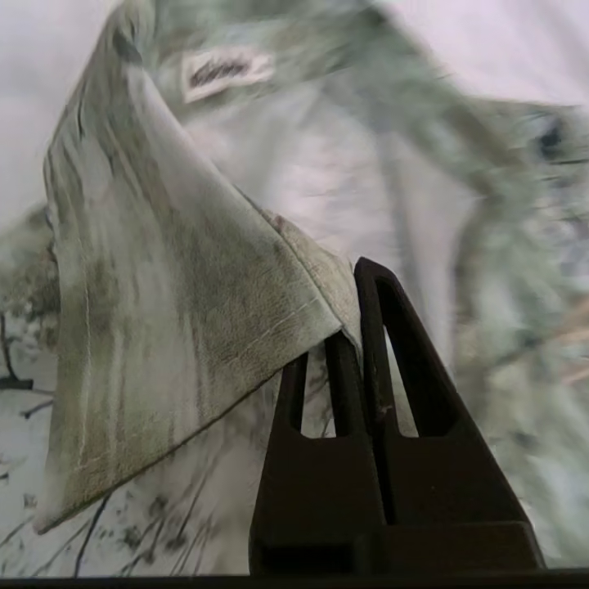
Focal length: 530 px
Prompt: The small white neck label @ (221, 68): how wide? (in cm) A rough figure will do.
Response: 2 cm.

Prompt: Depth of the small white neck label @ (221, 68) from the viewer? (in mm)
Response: 241 mm.

